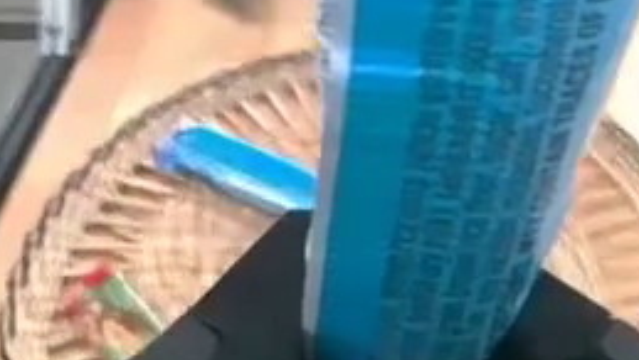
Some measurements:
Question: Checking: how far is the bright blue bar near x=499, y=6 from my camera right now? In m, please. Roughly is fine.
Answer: ~0.06 m

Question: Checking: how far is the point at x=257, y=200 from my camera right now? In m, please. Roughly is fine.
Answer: ~0.47 m

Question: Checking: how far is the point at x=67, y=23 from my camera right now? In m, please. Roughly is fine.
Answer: ~0.60 m

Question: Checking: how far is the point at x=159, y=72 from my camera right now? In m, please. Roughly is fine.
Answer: ~0.57 m

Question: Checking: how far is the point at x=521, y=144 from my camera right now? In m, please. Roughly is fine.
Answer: ~0.06 m

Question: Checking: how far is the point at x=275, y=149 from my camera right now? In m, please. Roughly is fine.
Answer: ~0.50 m

